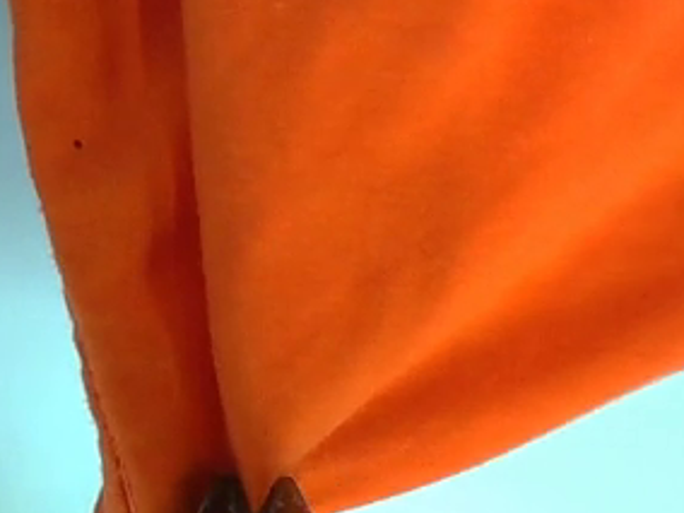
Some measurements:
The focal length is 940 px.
depth of the spot at x=494, y=169 (mm)	169
Euclidean the spot at x=326, y=164–the spot at x=261, y=470 (mm)	49
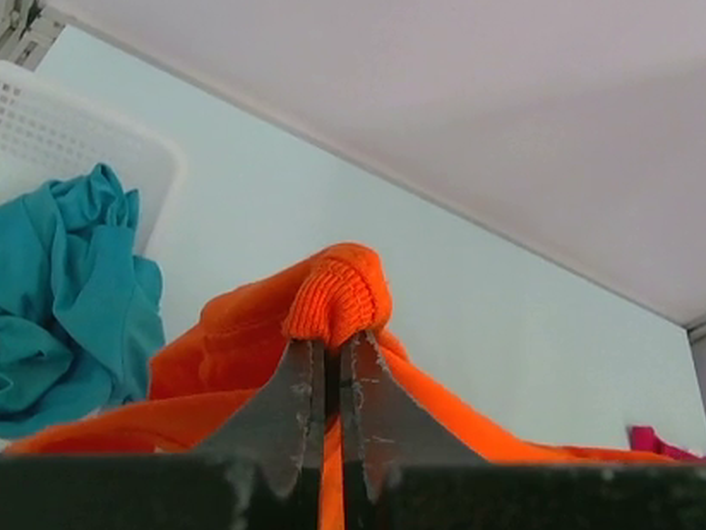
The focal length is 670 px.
depth of the spot at x=595, y=26 (mm)	772
Euclidean the spot at x=619, y=424–the spot at x=84, y=216 (mm)	770
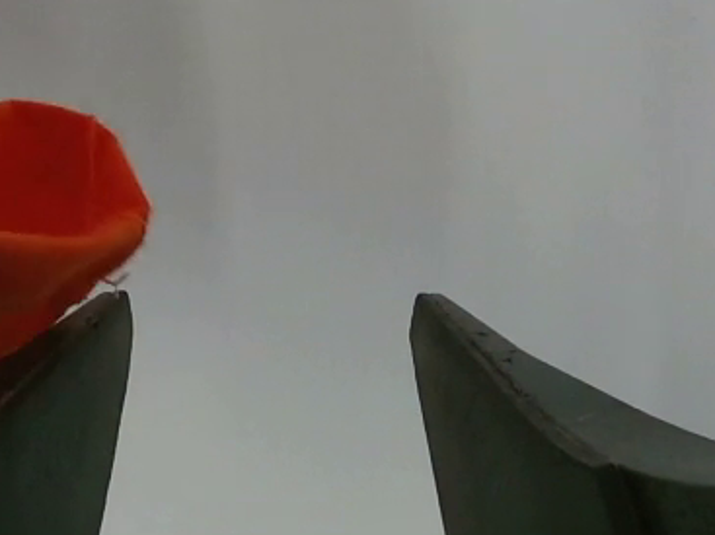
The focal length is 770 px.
depth of the spot at x=258, y=308 (mm)	310
Euclidean the spot at x=599, y=415–the spot at x=53, y=362 (mm)	70
